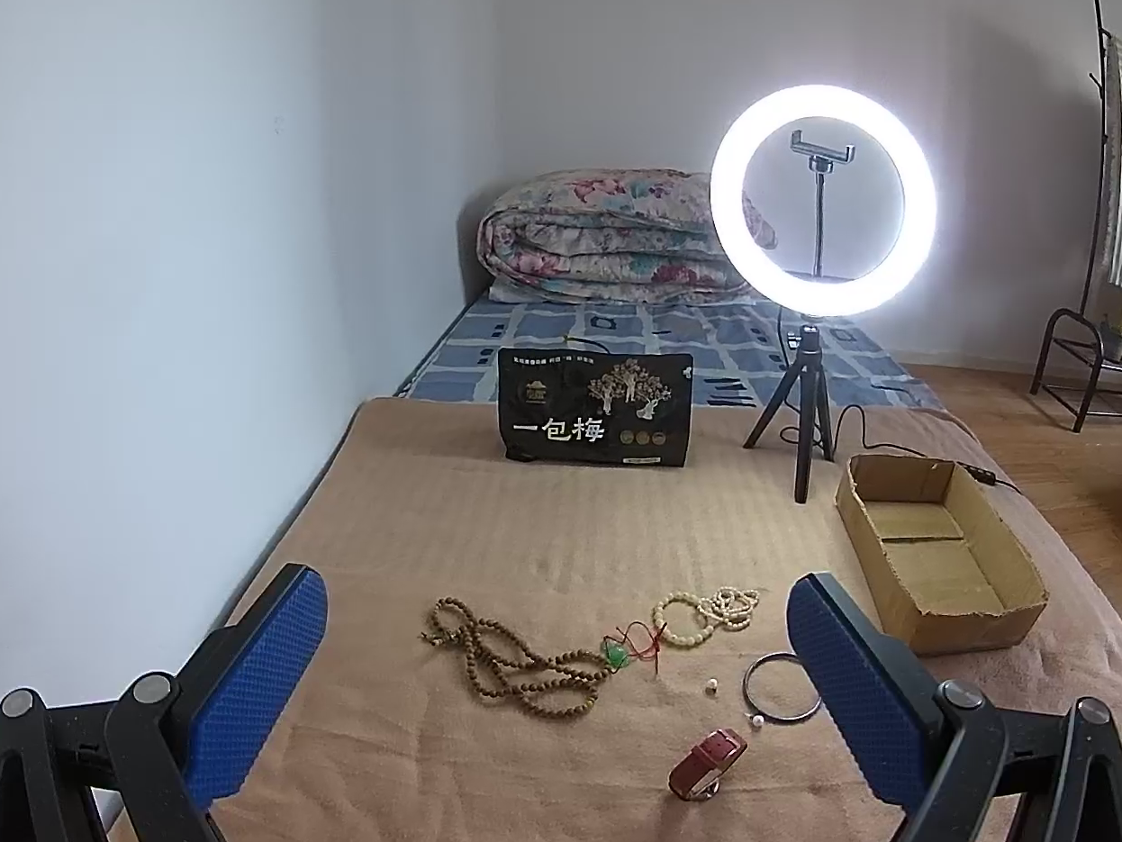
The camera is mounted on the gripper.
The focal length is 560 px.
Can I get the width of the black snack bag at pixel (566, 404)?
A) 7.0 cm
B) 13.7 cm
B
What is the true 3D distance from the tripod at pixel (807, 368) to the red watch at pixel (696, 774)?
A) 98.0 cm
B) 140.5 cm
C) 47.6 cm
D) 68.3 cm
C
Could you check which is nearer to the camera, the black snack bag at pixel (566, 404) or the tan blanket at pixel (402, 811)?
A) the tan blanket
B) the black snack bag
A
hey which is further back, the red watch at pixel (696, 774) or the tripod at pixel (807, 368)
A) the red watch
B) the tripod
B
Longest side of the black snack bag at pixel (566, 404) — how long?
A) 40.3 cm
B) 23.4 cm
B
